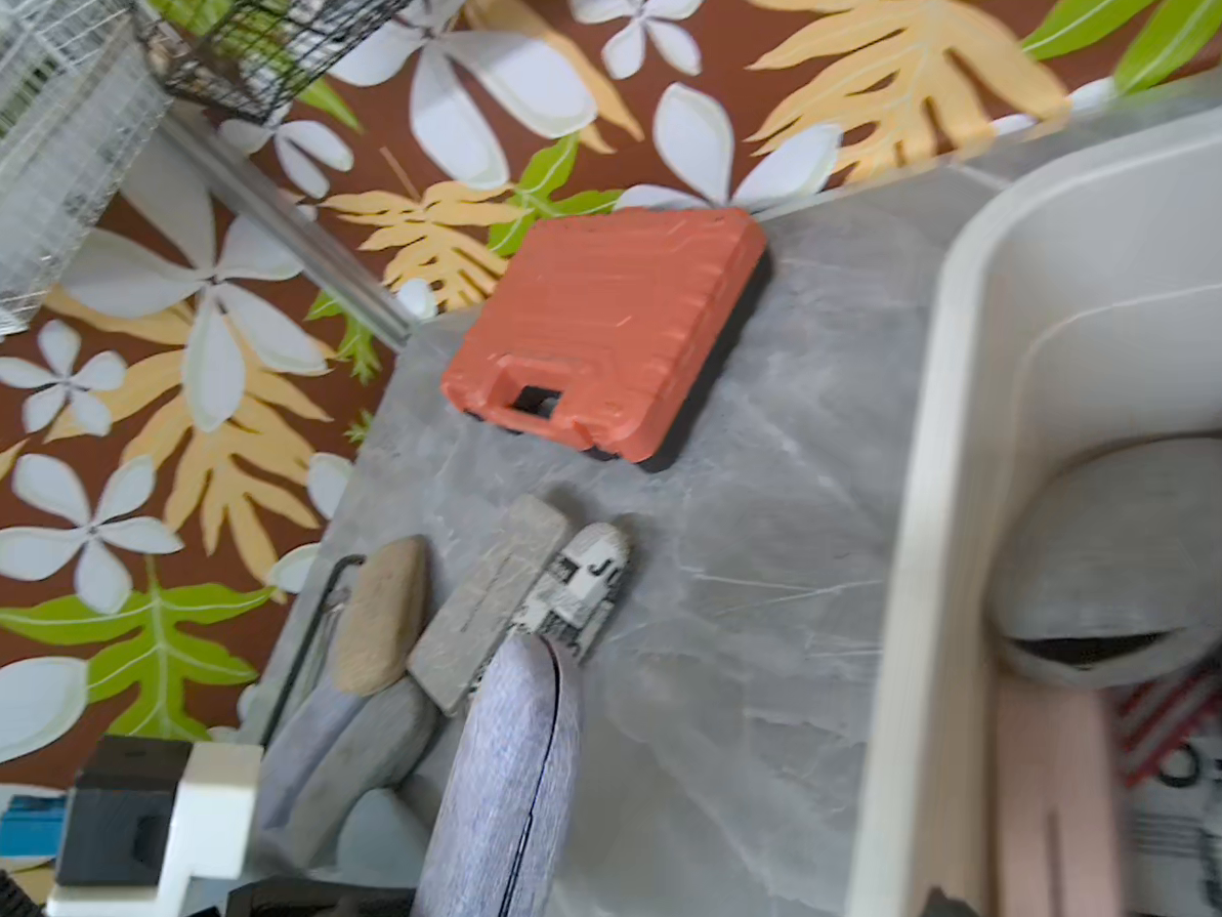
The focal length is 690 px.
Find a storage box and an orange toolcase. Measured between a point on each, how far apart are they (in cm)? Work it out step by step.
Storage box: pixel (1190, 263), depth ~ 22.2 cm
Orange toolcase: pixel (590, 348), depth ~ 52.6 cm
Difference across the image ~ 21.4 cm
Depth difference = 52.6 - 22.2 = 30.4 cm
Distance = sqrt(difference across the image**2 + depth difference**2) = sqrt(21.4**2 + 30.4**2) = 37.2 cm
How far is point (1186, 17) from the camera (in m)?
0.40
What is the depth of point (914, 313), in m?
0.45
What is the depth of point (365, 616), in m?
0.56
